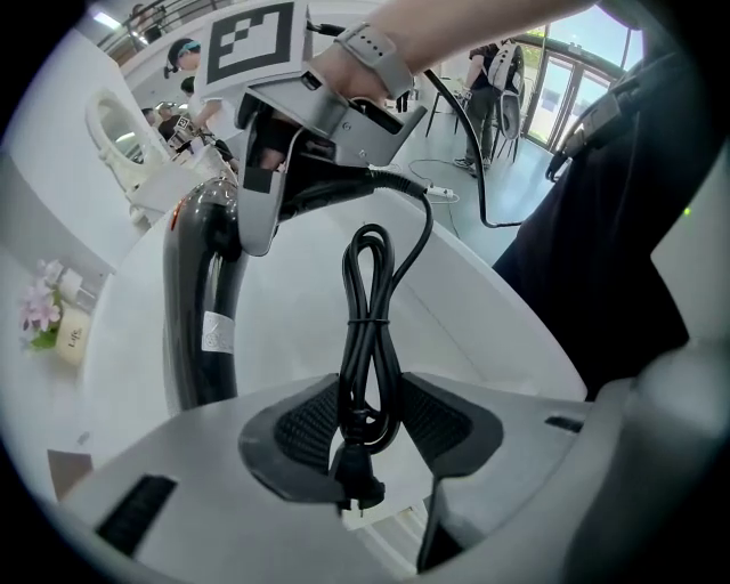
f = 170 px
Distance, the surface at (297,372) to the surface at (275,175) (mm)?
205
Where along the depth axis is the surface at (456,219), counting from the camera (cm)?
125.4
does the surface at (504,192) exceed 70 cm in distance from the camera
Yes
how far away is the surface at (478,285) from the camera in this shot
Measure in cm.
12.1
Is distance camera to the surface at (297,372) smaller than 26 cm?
Yes
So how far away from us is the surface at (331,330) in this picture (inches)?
8.5
